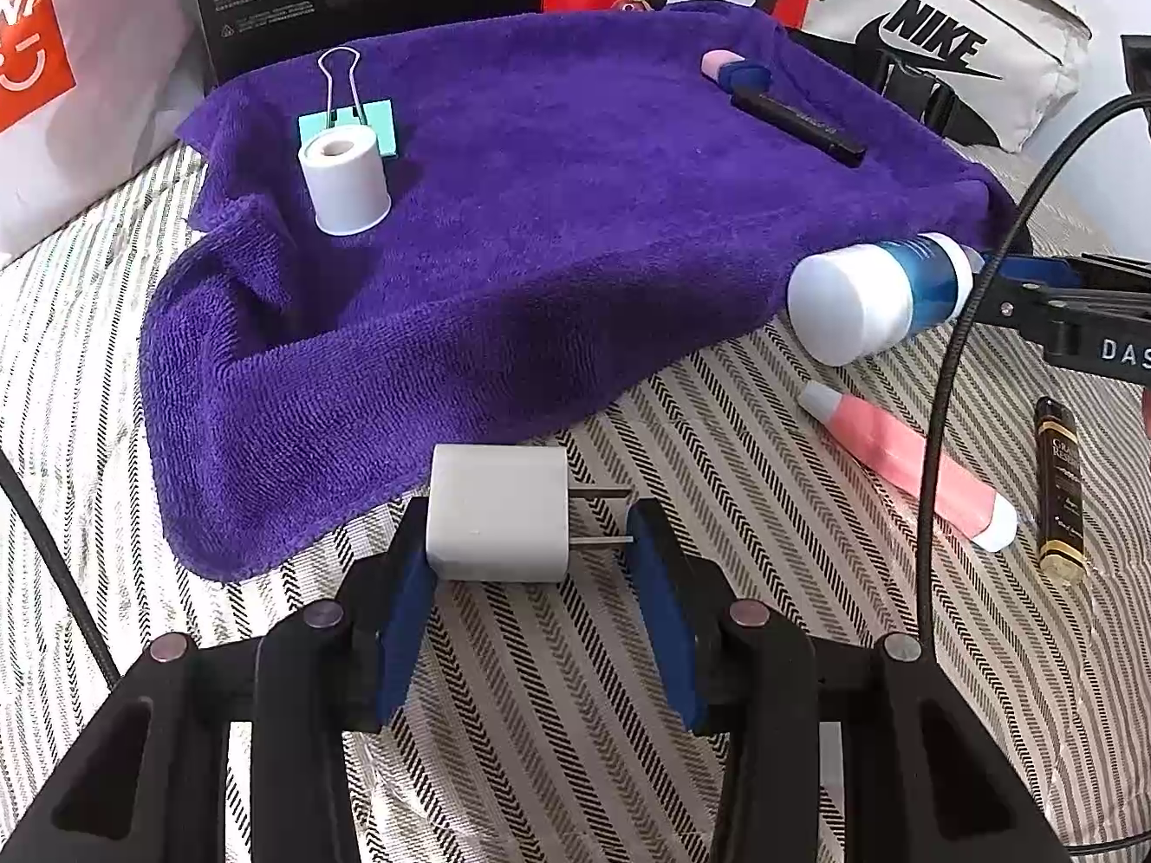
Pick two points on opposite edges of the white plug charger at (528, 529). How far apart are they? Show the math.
Physical size ≈ 2.9 cm
Edge pixels: (527, 582), (530, 445)
Apparent size = √((530 − 527)² + (582 − 445)²) = 137 px
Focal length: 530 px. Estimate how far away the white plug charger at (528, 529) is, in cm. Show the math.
Depth = focal length × physical size ÷ apparent size = 530 × 2.9 ÷ 137 = 11.2 cm
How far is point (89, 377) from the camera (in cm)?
14.7
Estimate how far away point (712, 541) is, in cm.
12.3
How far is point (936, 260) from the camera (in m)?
0.14
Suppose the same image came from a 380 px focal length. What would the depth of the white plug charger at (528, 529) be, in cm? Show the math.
Depth = focal length × physical size ÷ apparent size = 380 × 2.9 ÷ 137 = 8.0 cm
